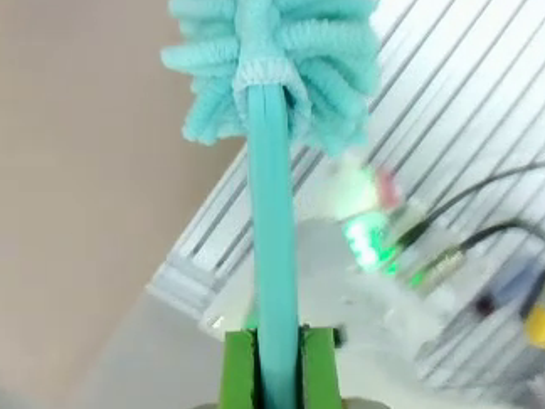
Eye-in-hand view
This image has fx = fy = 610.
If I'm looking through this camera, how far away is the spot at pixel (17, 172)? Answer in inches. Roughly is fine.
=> 17 in
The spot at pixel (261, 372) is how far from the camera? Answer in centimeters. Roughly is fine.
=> 14 cm
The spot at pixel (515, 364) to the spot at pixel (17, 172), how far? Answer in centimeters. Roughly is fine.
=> 61 cm
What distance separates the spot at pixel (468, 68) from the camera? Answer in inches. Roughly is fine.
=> 22 in
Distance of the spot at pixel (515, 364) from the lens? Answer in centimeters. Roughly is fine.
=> 71 cm
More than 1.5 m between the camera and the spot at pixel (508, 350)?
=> no
